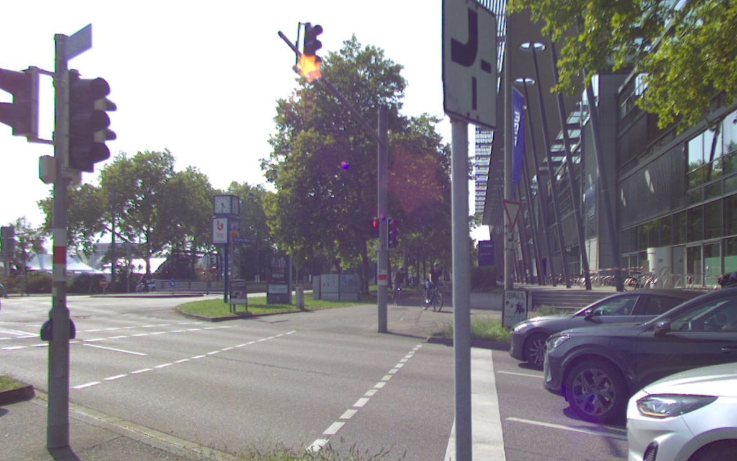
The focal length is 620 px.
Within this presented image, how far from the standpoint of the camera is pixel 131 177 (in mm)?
78454

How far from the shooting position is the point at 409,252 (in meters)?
72.2

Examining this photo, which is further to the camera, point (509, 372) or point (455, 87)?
point (509, 372)

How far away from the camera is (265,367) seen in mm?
11235

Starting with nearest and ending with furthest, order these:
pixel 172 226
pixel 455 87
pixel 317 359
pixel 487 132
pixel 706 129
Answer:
pixel 455 87, pixel 487 132, pixel 317 359, pixel 706 129, pixel 172 226

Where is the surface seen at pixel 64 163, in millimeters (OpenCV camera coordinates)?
(-2631, -553, 5674)

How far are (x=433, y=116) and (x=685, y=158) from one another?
37.7 metres

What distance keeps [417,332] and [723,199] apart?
65.8ft

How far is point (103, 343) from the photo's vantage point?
597 inches

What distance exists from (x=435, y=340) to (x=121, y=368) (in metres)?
7.28

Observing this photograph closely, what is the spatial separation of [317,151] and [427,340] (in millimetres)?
24863

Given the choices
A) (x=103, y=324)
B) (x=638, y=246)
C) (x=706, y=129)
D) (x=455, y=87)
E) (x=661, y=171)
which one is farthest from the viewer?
(x=638, y=246)

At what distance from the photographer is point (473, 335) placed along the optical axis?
1460cm

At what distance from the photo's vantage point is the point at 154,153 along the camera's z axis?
79851 millimetres

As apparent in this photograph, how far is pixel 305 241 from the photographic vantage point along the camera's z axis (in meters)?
45.0

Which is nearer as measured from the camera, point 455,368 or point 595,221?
point 455,368

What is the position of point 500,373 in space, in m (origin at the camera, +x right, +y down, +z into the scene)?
(2.30, 2.41, 10.50)

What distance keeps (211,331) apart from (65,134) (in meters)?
14.5

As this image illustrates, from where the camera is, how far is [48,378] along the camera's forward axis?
31.8 ft

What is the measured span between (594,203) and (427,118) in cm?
5406

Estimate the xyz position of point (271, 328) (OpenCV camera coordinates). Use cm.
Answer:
(-313, 309, 2020)

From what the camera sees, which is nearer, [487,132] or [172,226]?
[487,132]

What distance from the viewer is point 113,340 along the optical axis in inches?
632
